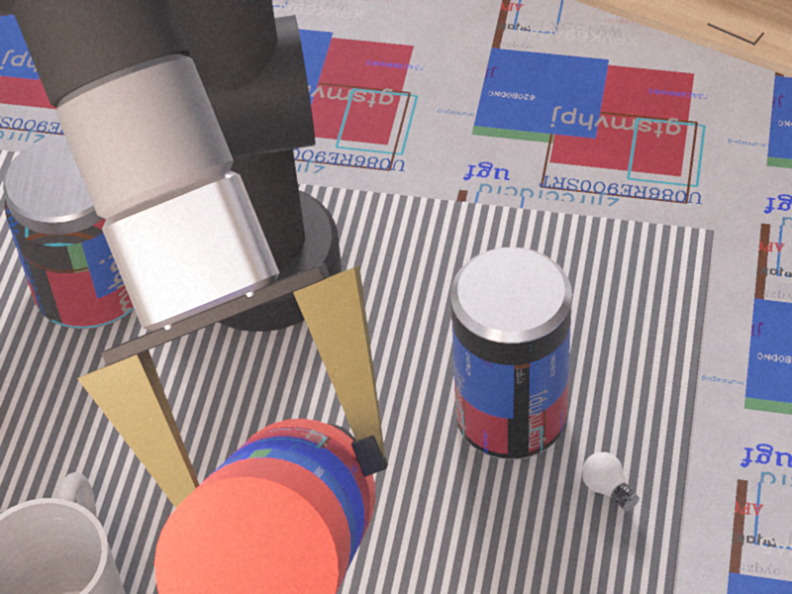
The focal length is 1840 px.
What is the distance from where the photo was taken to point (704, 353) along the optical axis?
2.125 meters

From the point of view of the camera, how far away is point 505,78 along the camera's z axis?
2417 mm

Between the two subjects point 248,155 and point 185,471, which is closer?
point 185,471

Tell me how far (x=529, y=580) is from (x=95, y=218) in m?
0.327

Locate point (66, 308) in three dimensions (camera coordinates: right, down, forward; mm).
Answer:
(-202, 7, 1128)

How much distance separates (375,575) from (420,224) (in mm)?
260

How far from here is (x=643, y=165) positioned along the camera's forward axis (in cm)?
231.0

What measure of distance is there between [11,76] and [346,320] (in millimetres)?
1863

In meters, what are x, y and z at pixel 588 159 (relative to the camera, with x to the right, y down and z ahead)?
(0.243, -0.173, 2.321)

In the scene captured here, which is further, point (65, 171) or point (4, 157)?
point (4, 157)

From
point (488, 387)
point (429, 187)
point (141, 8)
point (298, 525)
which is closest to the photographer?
point (298, 525)

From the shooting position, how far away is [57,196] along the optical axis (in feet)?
3.534

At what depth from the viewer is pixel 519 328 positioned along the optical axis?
0.981 meters

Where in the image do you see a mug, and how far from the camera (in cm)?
(56, 545), 99.1 cm

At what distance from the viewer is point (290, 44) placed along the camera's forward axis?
3.315ft

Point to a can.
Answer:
[511, 351]

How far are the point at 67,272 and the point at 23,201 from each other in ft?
0.172

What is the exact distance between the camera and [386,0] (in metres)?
2.522

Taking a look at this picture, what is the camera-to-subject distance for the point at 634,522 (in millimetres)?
1044
